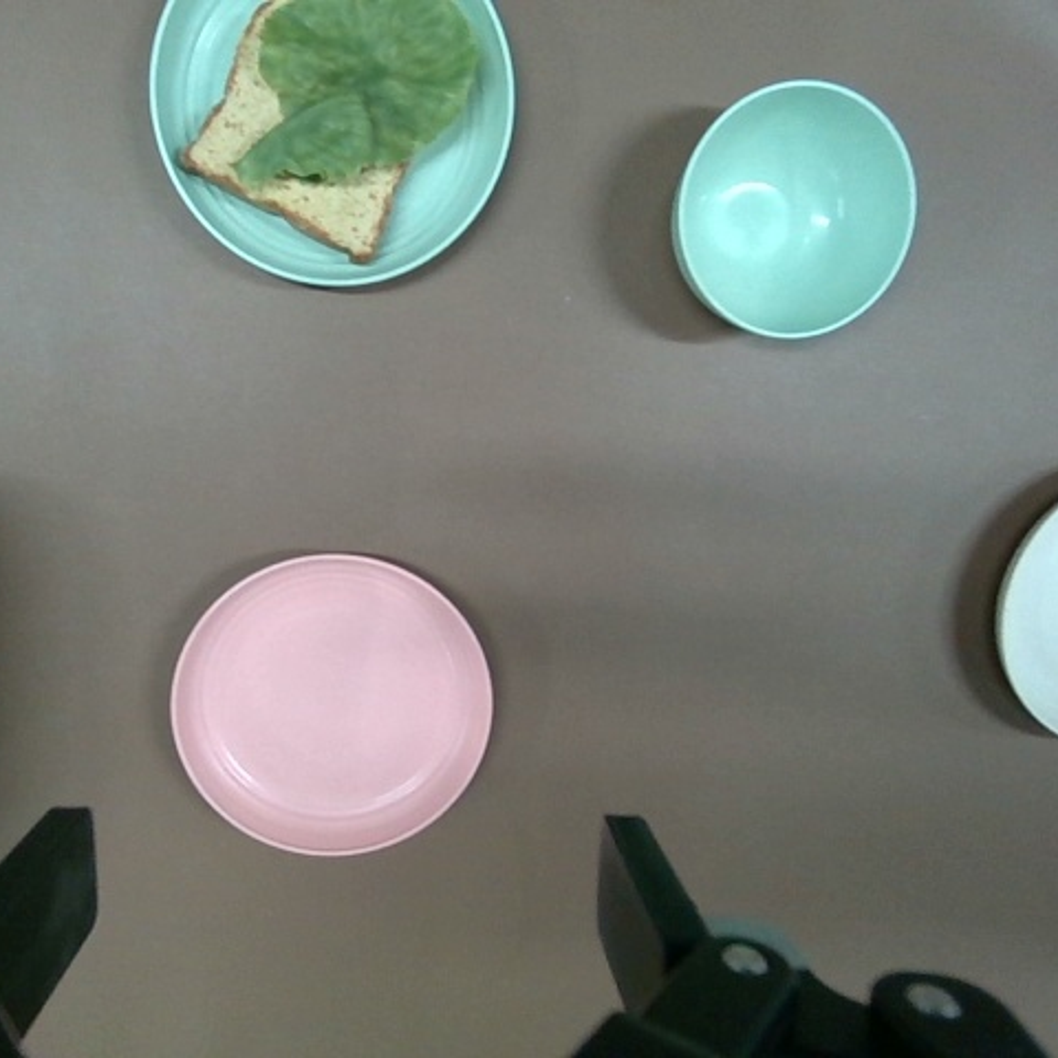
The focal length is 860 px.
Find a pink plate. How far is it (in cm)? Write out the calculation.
Location: (331, 688)
Endpoints: (173, 705), (490, 705)
Size in pixels = 490 - 173 = 317 px
Actual size ≈ 20.1 cm
Depth = focal length · actual size / size in pixels = 860 · 20.1 / 317 = 54.5 cm
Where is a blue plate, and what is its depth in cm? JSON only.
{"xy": [452, 177], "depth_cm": 48.8}
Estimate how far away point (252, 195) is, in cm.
46.8
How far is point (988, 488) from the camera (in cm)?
56.0
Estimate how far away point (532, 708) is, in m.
0.568
